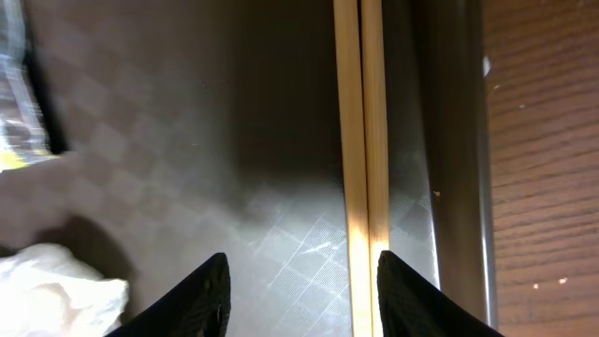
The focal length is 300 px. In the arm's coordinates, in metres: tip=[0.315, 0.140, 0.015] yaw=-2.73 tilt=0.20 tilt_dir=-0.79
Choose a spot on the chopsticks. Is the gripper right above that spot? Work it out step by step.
Chopsticks: pixel (360, 140)
Going straight down, the gripper lands at: (301, 242)
Offset right in the picture ~ 0.019 m
Offset up in the picture ~ 0.042 m
Picture right, in the arm's axes = (cos(yaw), sin(yaw)) = (cos(-2.73), sin(-2.73)) = (-0.916, -0.400)
Picture up, in the arm's axes = (-sin(yaw), cos(yaw)) = (0.400, -0.916)
Move = offset right * picture right + offset up * picture up = 0.019 * (-0.916, -0.400) + 0.042 * (0.400, -0.916) = (-0.001, -0.046) m
New position = tip + move = (0.315, 0.140) + (-0.001, -0.046) = (0.314, 0.094) m
Distance to move = sqrt((-0.001)**2 + (-0.046)**2) = 0.046 m
Lined up (within 0.02 m)? 0.046 >= 0.02, so no
